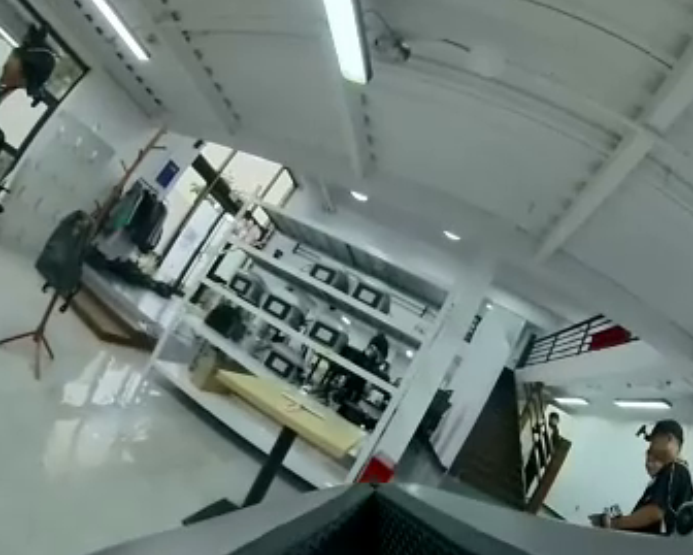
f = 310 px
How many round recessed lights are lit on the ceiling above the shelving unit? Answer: Two
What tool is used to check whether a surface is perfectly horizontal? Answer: A spirit level
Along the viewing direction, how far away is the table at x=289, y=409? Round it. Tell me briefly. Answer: Looks like 1.2 m.
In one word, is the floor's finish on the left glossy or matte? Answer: Glossy
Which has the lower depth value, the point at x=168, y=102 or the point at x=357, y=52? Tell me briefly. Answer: Looks like the point at x=357, y=52.
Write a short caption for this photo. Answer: Tilted view of a bright white showroom
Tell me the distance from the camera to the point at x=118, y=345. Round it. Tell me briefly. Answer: Roughly 2.7 m.
